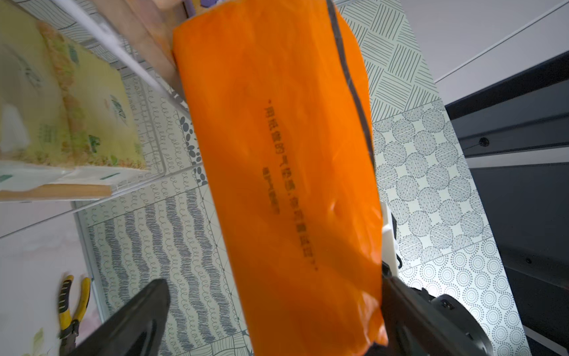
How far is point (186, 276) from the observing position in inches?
22.47

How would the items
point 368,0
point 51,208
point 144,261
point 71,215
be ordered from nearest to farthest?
point 51,208, point 71,215, point 144,261, point 368,0

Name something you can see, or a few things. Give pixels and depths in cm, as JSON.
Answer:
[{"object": "yellow-green pack", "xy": [46, 101], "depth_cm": 14.9}, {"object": "orange pack", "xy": [281, 143], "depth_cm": 8.6}]

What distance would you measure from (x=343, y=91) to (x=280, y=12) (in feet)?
0.122

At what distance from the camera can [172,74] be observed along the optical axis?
9.5cm

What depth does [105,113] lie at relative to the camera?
0.207m

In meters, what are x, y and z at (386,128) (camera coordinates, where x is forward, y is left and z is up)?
(0.593, -0.267, 0.124)

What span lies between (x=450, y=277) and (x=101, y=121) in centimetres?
76.2

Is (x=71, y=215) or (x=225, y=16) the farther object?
(x=71, y=215)

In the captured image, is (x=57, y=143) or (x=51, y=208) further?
(x=51, y=208)

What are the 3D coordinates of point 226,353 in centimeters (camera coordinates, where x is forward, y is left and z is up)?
(57.3, 14.4, -40.5)

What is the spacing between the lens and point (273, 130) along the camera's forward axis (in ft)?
0.281

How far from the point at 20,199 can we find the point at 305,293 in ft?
0.758

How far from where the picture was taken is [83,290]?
45.2cm

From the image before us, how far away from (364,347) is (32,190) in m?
0.255

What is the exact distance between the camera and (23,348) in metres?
0.344

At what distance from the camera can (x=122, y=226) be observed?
56.6 centimetres

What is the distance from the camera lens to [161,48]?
0.082m
